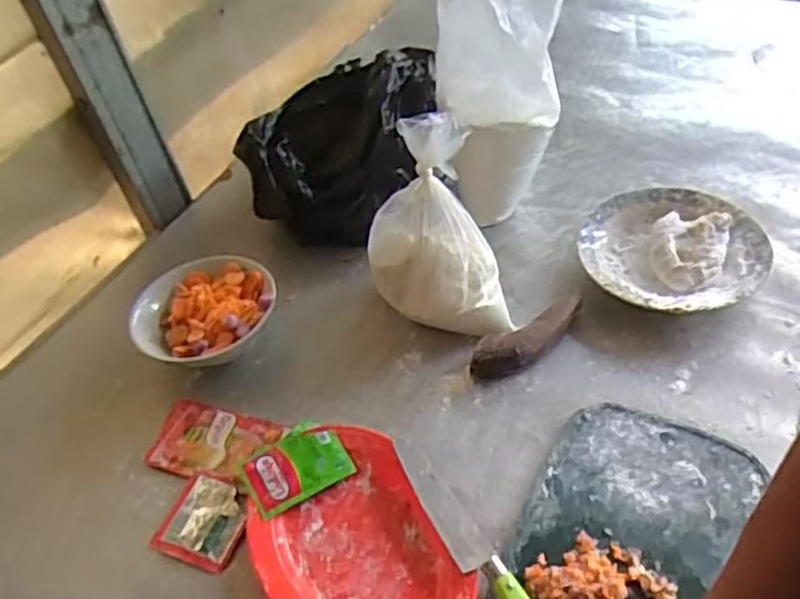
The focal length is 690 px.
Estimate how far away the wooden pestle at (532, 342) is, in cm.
73.3
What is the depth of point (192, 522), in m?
0.62
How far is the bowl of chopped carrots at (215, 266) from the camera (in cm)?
76.8
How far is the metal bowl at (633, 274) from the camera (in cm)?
78.9
